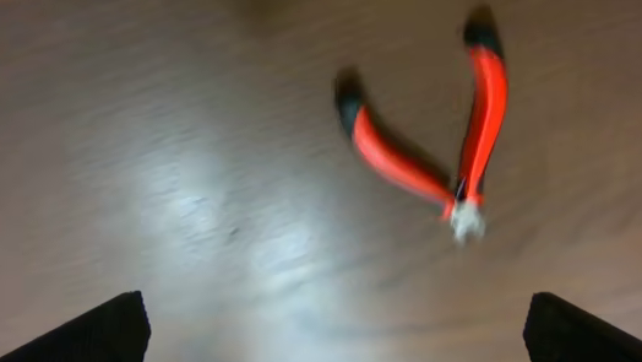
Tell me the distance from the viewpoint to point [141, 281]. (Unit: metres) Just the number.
0.206

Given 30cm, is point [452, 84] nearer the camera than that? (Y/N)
Y

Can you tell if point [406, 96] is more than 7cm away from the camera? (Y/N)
Y

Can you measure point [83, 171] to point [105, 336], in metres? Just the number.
0.117

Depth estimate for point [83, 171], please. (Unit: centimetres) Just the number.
17.5

